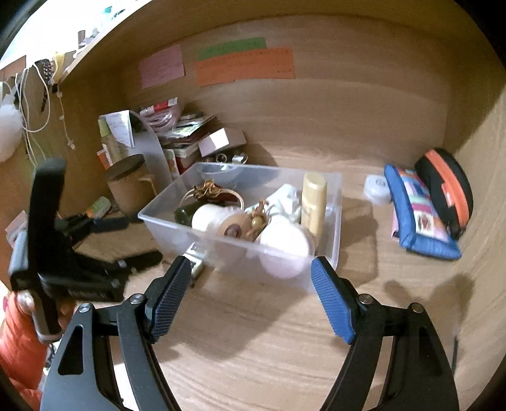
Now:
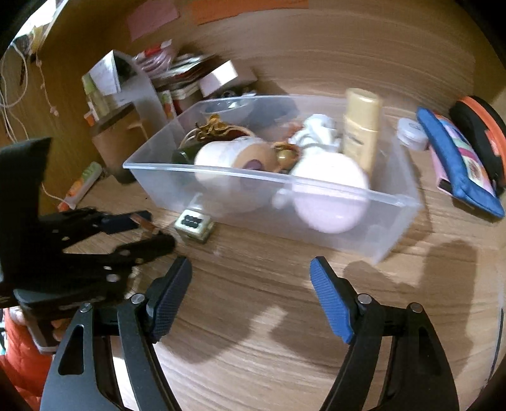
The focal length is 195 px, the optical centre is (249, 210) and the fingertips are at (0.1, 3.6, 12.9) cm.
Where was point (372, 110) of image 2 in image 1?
[316, 194]
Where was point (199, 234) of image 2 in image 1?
[192, 272]
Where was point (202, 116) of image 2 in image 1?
[200, 175]
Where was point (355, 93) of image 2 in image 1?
[307, 178]
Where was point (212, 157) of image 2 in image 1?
[205, 219]
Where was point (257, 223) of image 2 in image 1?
[235, 268]
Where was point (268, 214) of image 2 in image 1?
[243, 263]
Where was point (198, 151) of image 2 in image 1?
[195, 211]
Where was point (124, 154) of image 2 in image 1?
[134, 200]
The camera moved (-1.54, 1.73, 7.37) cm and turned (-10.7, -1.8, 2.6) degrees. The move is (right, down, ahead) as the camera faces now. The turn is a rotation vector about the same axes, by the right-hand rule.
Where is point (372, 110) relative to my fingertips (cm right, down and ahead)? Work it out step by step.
In image 1: (316, 194)
Lens distortion: too large to triangulate
Depth by eye ≈ 10.9 cm
Right of the camera ≈ 9.0 cm
Down from the camera ≈ -7.3 cm
Offset = (right, down, depth) - fingertips = (9.0, -7.3, 10.9) - (0.1, 3.6, 12.9) = (8.9, -10.9, -2.0) cm
Is that point where the fingertips would close? no
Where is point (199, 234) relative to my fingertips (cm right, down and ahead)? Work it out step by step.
In image 1: (192, 272)
Lens distortion: small
Without the rotation = (192, 272) rotated by (10.7, 1.8, -2.6) degrees = (203, 236)
Shift in x = 203 - 199 = 4 px, too small to triangulate
Depth by eye ≈ 17.4 cm
Right of the camera ≈ -4.7 cm
Down from the camera ≈ 2.2 cm
Offset = (right, down, depth) - fingertips = (-4.7, 2.2, 17.4) - (0.1, 3.6, 12.9) = (-4.8, -1.4, 4.5) cm
Is that point where the fingertips would close? no
